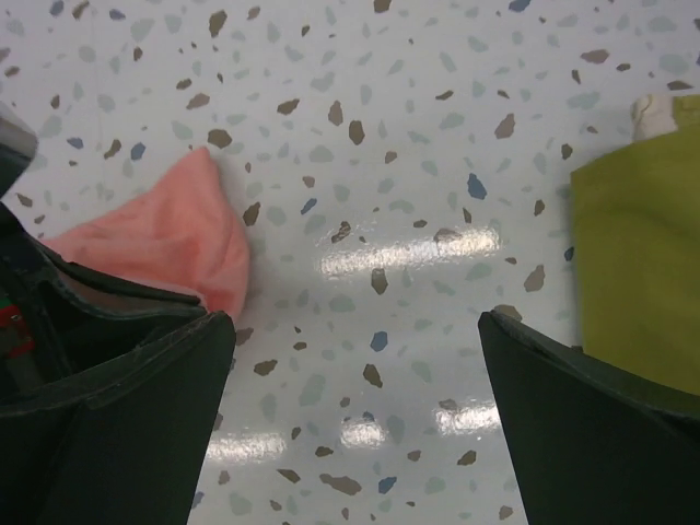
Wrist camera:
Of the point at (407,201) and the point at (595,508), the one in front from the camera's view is the point at (595,508).
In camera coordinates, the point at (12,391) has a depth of 13.6 cm.
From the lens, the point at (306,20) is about 35.4 cm away.
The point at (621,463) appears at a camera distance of 7.1 cm.
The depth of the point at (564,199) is 32.2 cm.
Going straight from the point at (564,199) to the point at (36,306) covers 32.5 cm.
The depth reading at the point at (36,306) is 13.8 cm.
